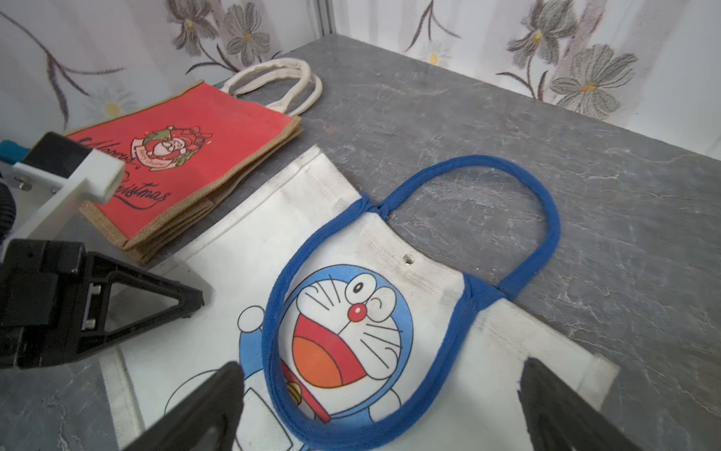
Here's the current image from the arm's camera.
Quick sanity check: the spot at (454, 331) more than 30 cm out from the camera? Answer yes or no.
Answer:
No
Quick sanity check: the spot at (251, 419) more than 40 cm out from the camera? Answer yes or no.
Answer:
No
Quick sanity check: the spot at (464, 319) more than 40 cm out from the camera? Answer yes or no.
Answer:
No
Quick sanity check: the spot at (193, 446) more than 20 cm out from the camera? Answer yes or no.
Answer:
No
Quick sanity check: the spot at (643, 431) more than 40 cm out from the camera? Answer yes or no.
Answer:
No
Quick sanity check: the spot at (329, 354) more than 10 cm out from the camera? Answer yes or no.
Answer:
Yes
